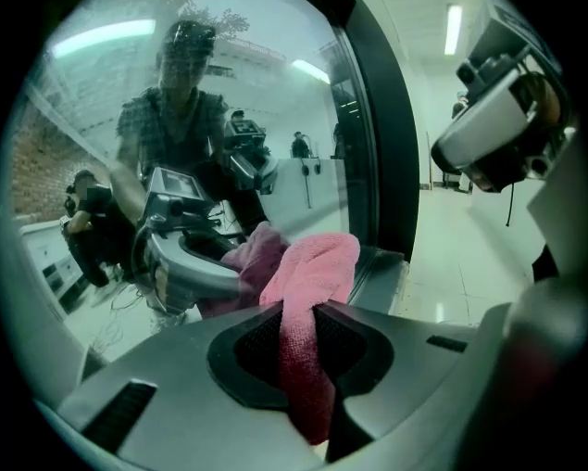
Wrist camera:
* **the surface at x=289, y=296 camera range:** 9 cm
* **less depth (the surface at x=372, y=274 vs the surface at x=305, y=229):** the surface at x=372, y=274
* **the surface at x=327, y=242 distance from viewpoint:** 11 cm
* **extra depth of the surface at x=414, y=177 over the surface at x=236, y=315:** 16 cm
* **the surface at x=415, y=191 camera depth:** 24 cm
